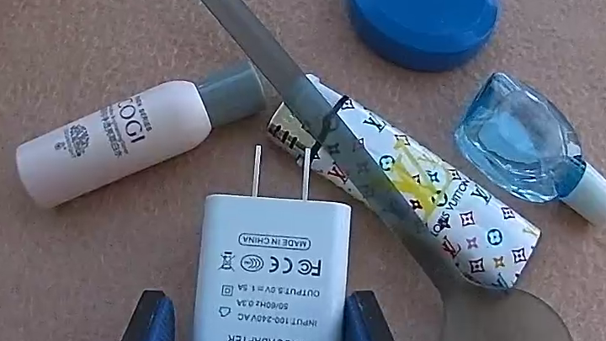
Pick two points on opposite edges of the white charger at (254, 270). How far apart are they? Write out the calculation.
Actual size: about 3.3 cm
Edges: (198, 266), (346, 278)
Apparent size = sqrt((346 - 198)^2 + (278 - 266)^2) = 148 px
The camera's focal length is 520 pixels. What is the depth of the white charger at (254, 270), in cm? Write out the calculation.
Depth = focal length * actual size / apparent size = 520 * 3.3 / 148 = 11.6 cm
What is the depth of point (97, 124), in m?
0.14
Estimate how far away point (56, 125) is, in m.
0.16
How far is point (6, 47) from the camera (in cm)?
17.1
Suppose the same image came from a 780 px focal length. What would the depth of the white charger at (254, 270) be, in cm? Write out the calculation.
Depth = focal length * actual size / apparent size = 780 * 3.3 / 148 = 17.4 cm
